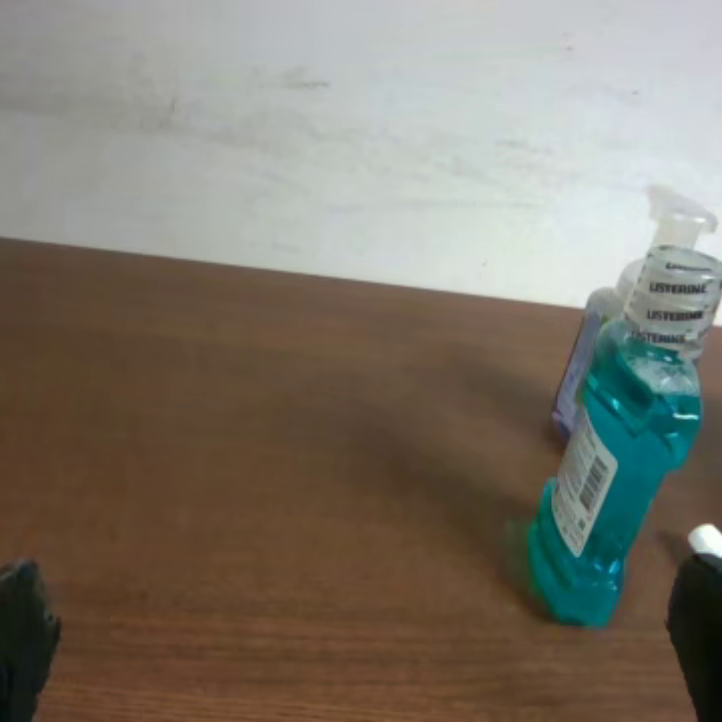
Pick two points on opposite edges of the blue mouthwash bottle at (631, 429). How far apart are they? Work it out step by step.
Real size ≈ 17.6 cm
Edges: (565, 620), (694, 251)
Size in pixels = sqrt((694 - 565)^2 + (620 - 251)^2) = 391 px
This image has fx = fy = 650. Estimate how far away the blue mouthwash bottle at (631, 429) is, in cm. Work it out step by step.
Depth = focal length * real size / size in pixels = 650 * 17.6 / 391 = 29.3 cm
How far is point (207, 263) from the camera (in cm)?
61.3
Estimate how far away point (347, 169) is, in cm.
57.9
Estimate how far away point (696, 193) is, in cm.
58.8
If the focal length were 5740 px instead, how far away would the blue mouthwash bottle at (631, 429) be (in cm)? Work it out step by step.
Depth = focal length * real size / size in pixels = 5740 * 17.6 / 391 = 258.4 cm
